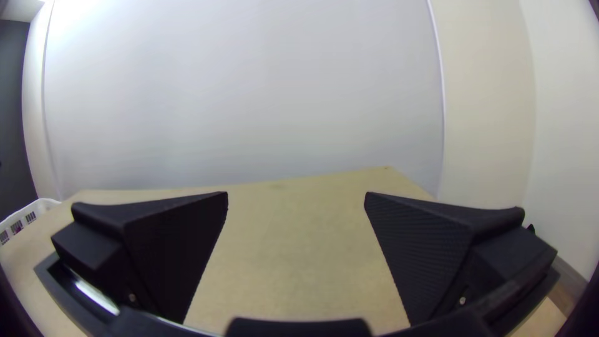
the spot at x=135, y=260 z distance from camera: 38 mm
distance camera to the spot at x=331, y=180: 523 mm
the spot at x=302, y=142 distance from lens: 636 mm
the spot at x=357, y=24 depth: 573 mm
lens-to-spot at x=181, y=137 distance: 616 mm
the spot at x=347, y=120 camera depth: 632 mm
